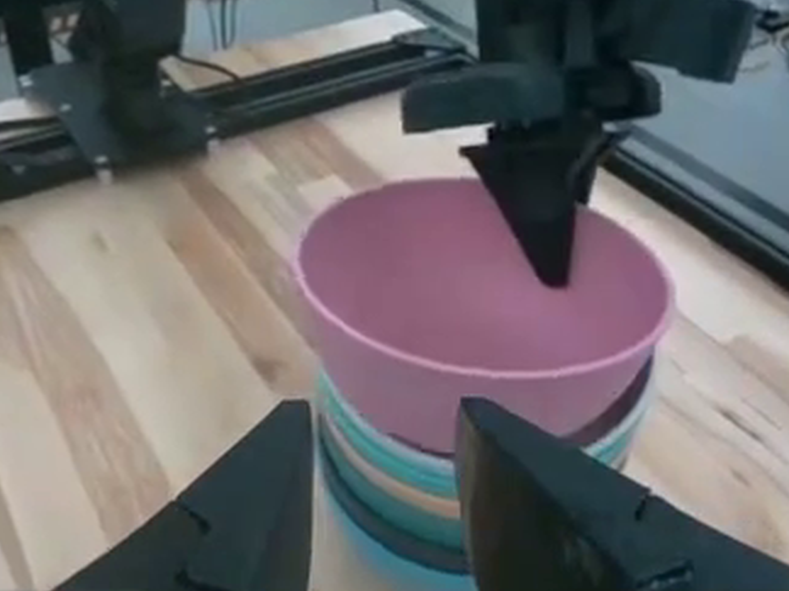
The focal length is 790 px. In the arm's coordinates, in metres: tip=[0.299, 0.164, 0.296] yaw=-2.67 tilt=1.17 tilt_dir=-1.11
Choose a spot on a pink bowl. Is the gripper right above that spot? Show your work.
Pink bowl: at (480, 314)
Where the gripper would land: below the image
Gap right in the image ≈ 0.077 m
Gap up in the image ≈ 0.197 m
Image right, in the arm's axes = (cos(yaw), sin(yaw)) = (cos(-2.67), sin(-2.67)) = (-0.891, -0.454)
Image up, in the arm's axes = (-sin(yaw), cos(yaw)) = (0.454, -0.891)
Move = gap right × image right + gap up × image up = 0.077 × (-0.891, -0.454) + 0.197 × (0.454, -0.891) = (0.021, -0.210) m
Goal = tip + move = (0.299, 0.164) + (0.021, -0.210) = (0.320, -0.046) m
Distance to move = √(0.021² + (-0.210)²) = 0.211 m
Lined up (within 0.02 m)? 0.211 ≥ 0.02, so no
